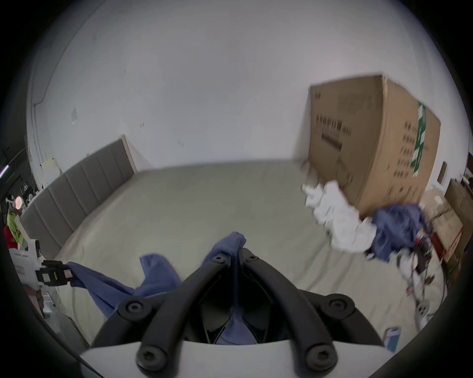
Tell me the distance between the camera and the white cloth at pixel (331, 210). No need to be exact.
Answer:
approximately 17 inches
